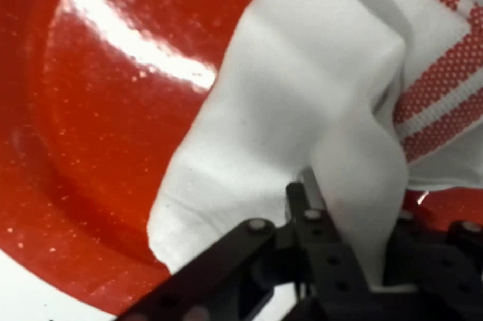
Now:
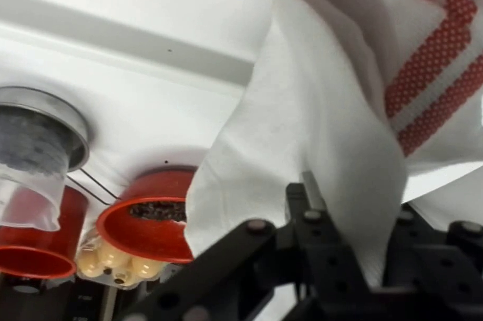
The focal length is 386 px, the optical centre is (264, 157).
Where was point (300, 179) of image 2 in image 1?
moved
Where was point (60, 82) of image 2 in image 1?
out of view
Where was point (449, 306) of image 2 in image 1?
on the gripper
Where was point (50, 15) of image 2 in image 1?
out of view
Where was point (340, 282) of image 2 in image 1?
on the gripper
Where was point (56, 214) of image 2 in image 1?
out of view
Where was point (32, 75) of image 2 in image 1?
out of view
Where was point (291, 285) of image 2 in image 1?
moved
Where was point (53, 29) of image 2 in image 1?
out of view
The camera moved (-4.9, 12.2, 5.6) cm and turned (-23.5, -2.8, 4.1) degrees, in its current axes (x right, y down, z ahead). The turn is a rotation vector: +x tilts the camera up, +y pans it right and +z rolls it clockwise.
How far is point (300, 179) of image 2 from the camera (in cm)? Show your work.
In image 1: it moved, so can't triangulate
Depth by eye ~ 16.2 cm
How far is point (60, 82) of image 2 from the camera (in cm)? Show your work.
In image 1: out of view, so can't triangulate
Depth by eye ~ 30.9 cm
